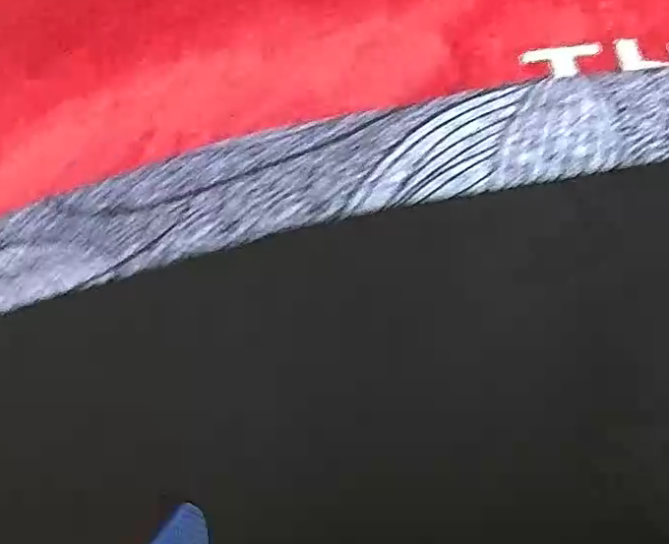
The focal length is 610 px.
<question>Is the pants seen at x=451, y=442 out past 19 cm from the camera?</question>
<answer>no</answer>
<question>For this image, determine the depth of the point at x=187, y=543. Answer in centimetres. Just the number.</question>
<answer>10.2</answer>
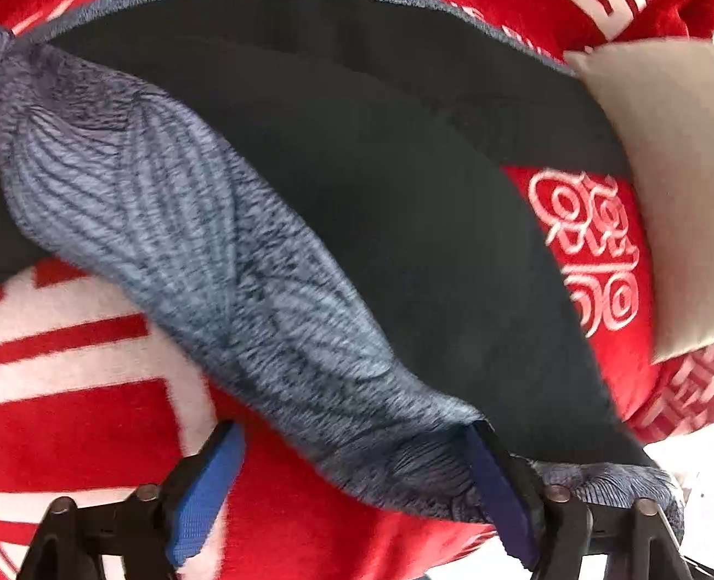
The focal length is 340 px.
<question>Is the point at x=435, y=365 out past 6.9 cm from the camera?</question>
<answer>yes</answer>
<question>For this image, determine the depth of the red blanket seen at x=76, y=425. Answer in centimetres. Just the number.</question>
<answer>7.9</answer>
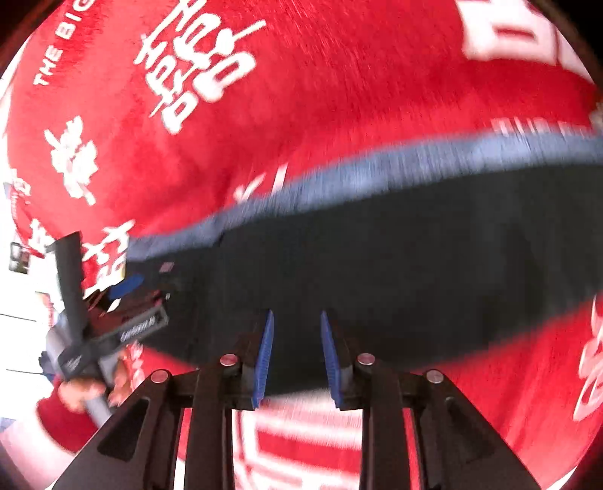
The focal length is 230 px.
<question>Is the pants seen at x=389, y=251 out past 36 cm from the camera?</question>
<answer>no</answer>
<question>For this image, determine the depth of the point at x=412, y=173. Answer in centimetres. Just the number.</question>
<answer>17.0</answer>
